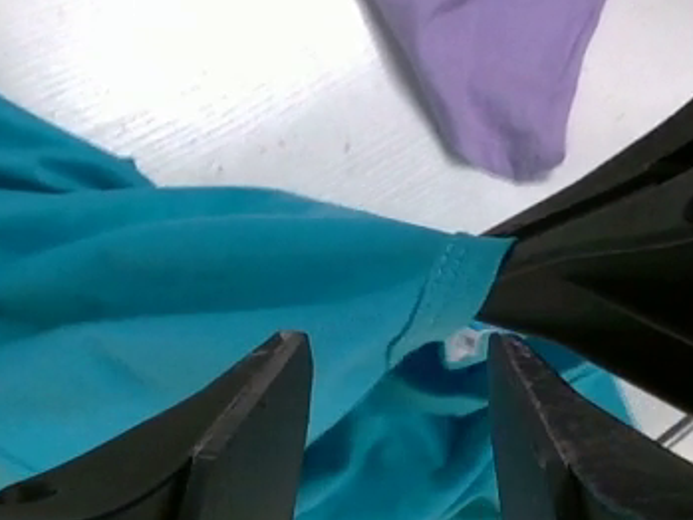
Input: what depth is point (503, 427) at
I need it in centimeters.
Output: Looks like 9.4 cm.
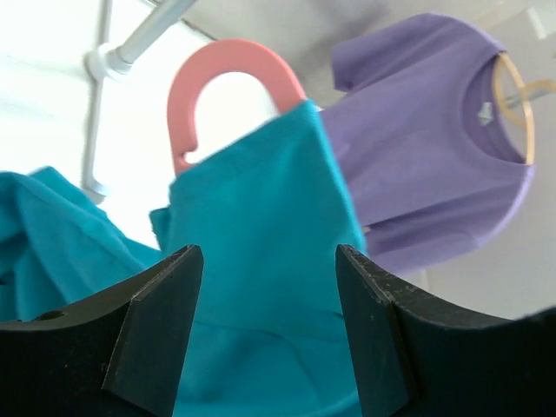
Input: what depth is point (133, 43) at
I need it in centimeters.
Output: Looks like 40.9 cm.
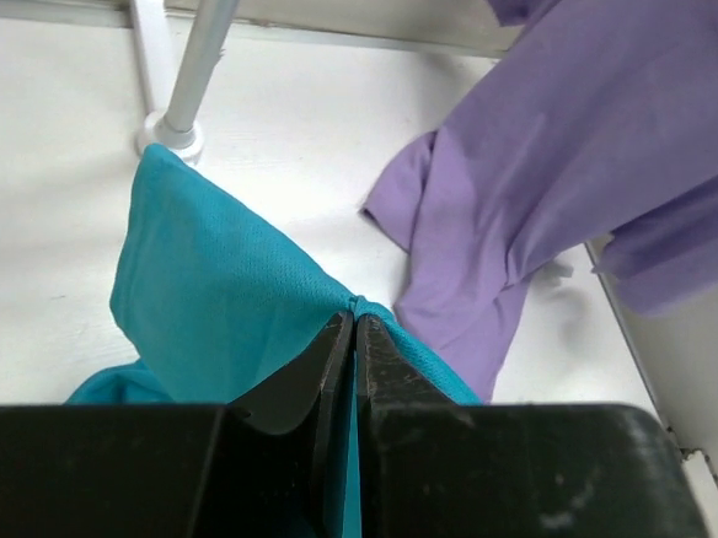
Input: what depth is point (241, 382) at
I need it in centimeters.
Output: Looks like 18.1 cm.
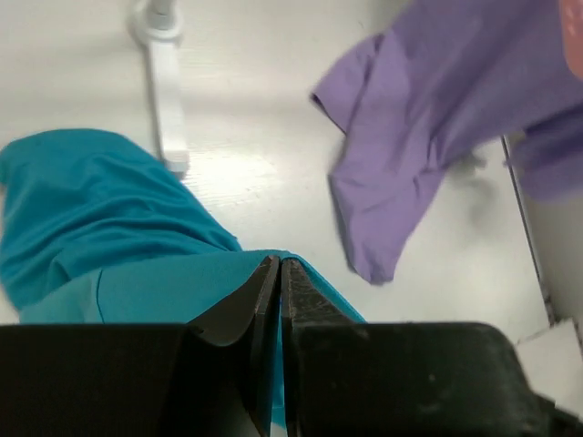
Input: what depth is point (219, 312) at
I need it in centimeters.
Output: Looks like 8.6 cm.
